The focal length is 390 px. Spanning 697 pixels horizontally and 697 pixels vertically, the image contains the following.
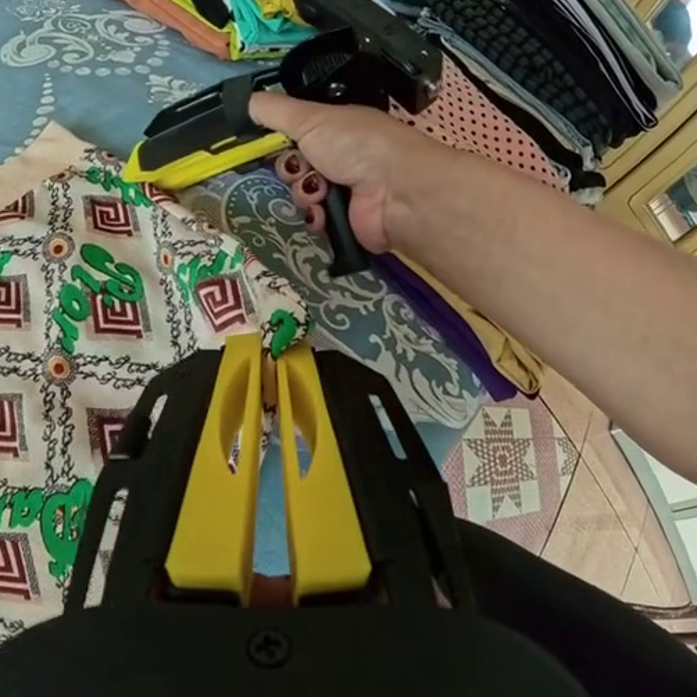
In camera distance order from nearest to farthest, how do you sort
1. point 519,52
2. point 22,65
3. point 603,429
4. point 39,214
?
point 39,214
point 22,65
point 519,52
point 603,429

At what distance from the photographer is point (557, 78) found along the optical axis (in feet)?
1.651

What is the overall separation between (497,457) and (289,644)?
124.9 cm

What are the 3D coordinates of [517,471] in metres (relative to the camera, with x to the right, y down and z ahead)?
(0.557, 0.385, 1.189)

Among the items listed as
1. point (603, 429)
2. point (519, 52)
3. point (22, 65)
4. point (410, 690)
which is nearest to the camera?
point (410, 690)

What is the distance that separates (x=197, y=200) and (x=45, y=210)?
0.435ft

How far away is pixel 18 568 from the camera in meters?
0.149

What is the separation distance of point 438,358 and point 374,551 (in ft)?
0.989

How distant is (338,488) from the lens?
0.254 feet

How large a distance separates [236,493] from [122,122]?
0.410 m

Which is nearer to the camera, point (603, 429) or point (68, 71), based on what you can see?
point (68, 71)

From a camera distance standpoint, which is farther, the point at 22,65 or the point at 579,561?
the point at 579,561

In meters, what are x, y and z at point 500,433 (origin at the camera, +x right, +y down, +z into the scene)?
(0.491, 0.264, 1.202)

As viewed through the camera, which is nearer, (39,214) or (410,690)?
(410,690)

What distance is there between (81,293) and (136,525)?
0.232m

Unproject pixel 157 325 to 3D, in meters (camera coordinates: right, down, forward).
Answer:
(-0.131, -0.017, 0.248)

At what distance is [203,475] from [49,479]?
0.618 feet

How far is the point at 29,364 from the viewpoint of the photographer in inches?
7.78

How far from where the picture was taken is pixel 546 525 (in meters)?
1.186

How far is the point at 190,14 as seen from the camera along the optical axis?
0.386 m

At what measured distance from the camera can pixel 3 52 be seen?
0.927ft

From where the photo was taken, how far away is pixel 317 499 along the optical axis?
74 millimetres

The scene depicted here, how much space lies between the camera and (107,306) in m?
0.235
